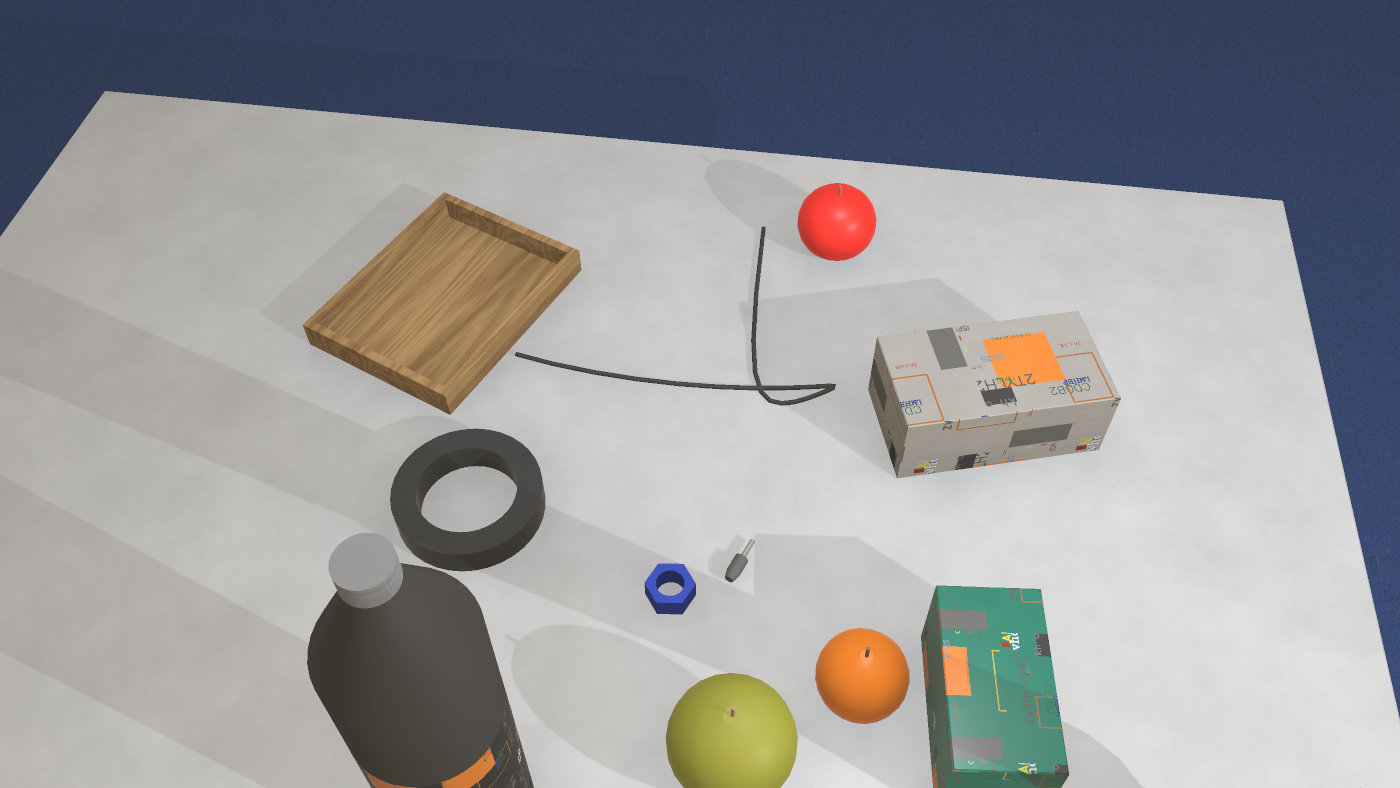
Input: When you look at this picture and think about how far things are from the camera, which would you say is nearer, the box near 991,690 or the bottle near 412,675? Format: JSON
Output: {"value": "bottle"}
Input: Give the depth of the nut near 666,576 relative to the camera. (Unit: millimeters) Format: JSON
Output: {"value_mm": 882}
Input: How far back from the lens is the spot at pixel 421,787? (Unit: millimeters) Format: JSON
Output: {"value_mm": 638}
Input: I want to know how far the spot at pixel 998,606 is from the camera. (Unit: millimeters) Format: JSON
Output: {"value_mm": 794}
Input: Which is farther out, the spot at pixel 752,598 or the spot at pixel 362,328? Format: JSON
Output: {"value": "spot at pixel 362,328"}
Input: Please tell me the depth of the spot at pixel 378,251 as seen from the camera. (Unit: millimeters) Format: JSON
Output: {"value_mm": 1103}
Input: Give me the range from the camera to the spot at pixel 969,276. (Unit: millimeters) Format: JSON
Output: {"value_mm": 1082}
